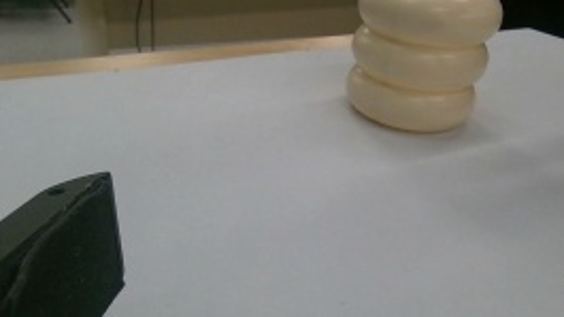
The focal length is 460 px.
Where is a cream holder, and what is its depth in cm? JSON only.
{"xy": [430, 15], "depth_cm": 30.2}
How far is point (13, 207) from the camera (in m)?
0.238
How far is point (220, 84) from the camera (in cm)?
40.4
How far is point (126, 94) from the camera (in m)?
0.368
